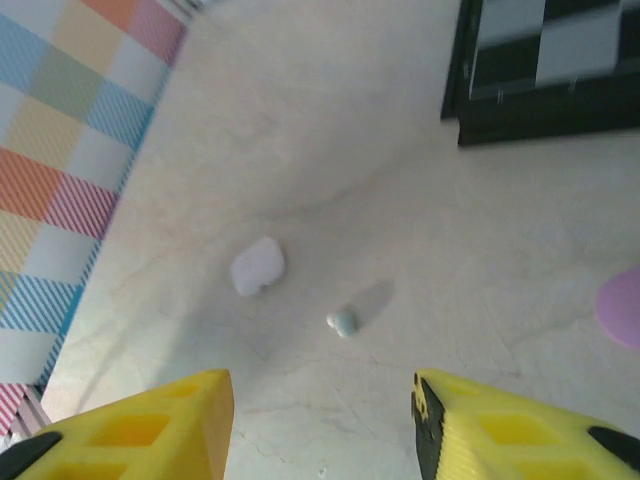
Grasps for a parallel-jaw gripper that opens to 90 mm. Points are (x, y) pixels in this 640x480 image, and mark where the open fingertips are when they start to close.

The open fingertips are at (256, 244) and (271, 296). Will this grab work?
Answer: Yes

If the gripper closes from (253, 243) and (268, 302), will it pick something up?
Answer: Yes

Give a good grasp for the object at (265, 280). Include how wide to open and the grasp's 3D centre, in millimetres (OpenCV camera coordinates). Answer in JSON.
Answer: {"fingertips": [[256, 233], [285, 297]], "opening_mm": 85, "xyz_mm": [-44, 22, 385]}

